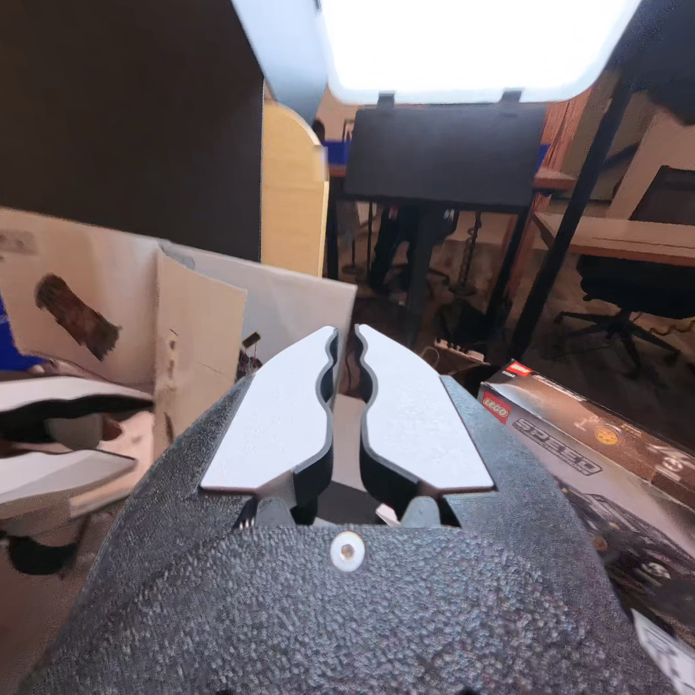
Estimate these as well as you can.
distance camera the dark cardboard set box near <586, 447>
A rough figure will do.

about 10 inches

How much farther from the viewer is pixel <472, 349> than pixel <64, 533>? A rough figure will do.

about 58 inches

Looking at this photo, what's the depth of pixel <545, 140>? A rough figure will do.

about 70 inches

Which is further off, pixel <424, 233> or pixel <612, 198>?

pixel <612, 198>

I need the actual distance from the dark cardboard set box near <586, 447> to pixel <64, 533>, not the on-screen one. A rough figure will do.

about 16 inches

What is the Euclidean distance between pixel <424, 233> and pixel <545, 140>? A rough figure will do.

about 84 inches

